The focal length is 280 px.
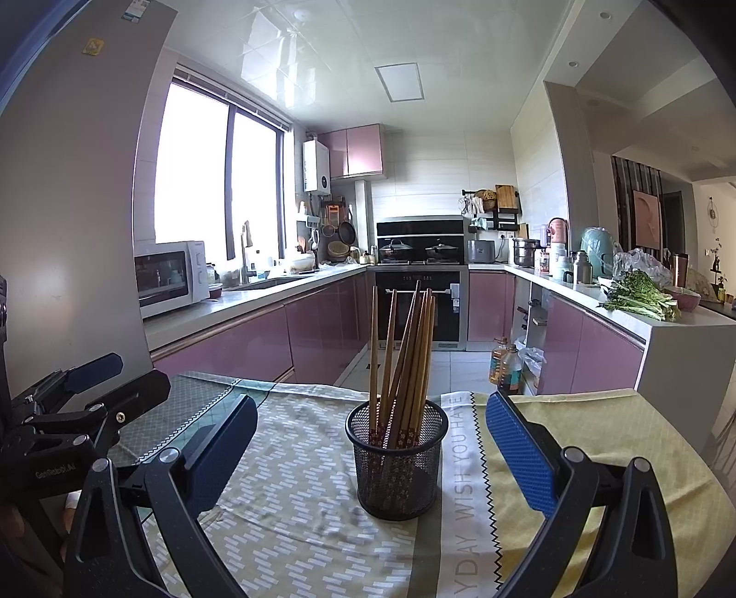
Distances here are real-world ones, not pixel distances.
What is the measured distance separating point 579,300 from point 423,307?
0.901m

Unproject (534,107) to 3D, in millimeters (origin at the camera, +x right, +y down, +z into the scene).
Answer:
(1278, -1638, 1451)

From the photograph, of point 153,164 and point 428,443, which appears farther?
point 153,164

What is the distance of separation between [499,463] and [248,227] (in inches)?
61.74

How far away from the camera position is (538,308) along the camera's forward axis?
5.064 feet

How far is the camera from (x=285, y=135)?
84.33 inches

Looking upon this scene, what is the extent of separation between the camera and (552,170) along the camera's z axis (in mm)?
1492

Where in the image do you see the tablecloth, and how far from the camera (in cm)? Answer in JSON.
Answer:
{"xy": [294, 487], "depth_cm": 26.0}

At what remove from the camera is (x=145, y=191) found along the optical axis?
2.892 ft

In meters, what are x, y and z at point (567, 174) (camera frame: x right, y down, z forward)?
(1.254, -0.920, 1.297)

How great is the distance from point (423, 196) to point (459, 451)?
2820mm

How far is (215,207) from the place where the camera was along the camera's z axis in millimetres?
1546

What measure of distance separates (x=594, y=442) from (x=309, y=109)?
2.753 m

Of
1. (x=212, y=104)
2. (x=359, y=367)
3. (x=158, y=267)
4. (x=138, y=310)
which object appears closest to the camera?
(x=138, y=310)

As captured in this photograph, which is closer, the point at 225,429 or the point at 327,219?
the point at 225,429

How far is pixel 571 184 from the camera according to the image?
4.292ft

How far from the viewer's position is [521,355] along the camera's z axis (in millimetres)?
1594

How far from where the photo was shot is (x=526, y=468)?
0.073m

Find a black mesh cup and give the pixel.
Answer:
[396, 464]
